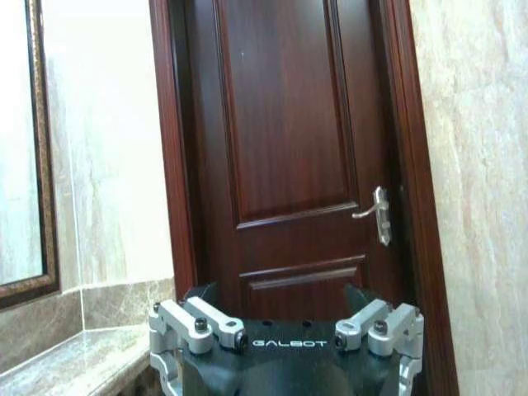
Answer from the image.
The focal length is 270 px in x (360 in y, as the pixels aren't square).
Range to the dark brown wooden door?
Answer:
approx. 38.4 inches
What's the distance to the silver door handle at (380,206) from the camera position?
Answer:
approx. 34.6 inches
